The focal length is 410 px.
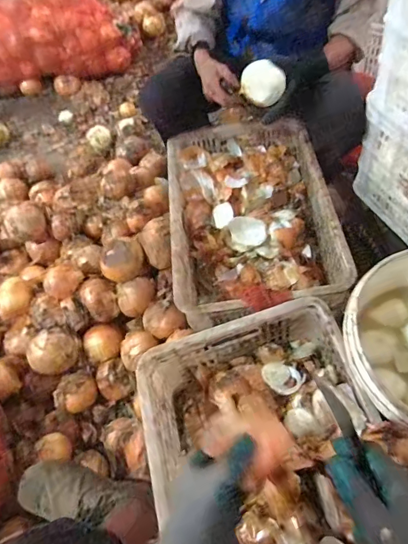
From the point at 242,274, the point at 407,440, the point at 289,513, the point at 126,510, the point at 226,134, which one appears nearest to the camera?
the point at 407,440

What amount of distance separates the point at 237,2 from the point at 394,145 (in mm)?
530

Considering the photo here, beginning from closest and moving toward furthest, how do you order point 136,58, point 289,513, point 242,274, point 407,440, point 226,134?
point 407,440, point 289,513, point 242,274, point 226,134, point 136,58

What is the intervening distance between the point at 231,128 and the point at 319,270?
0.449 m

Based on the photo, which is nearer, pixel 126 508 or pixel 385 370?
pixel 385 370

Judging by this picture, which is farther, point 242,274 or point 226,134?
point 226,134

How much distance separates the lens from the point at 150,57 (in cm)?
173.2

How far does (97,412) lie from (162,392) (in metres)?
0.236

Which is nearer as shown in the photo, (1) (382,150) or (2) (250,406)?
(2) (250,406)

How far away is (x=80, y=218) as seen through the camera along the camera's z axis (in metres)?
1.109

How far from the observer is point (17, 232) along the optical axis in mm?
1083

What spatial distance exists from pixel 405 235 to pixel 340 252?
248 millimetres

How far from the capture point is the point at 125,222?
42.47 inches

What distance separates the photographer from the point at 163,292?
962 mm

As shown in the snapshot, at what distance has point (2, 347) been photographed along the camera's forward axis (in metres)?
1.028

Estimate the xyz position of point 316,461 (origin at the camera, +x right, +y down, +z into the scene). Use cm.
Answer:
(17.1, 27.8, 62.4)

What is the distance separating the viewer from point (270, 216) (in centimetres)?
98.7

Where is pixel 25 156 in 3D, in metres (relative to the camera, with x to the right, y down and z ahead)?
(-0.613, -0.410, 1.474)

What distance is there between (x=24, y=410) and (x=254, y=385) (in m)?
0.533

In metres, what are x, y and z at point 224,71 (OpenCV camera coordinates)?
(0.047, -0.454, 0.877)

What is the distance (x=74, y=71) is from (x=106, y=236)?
3.012 feet

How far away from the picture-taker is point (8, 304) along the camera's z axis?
1003 mm

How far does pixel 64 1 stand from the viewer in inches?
61.86
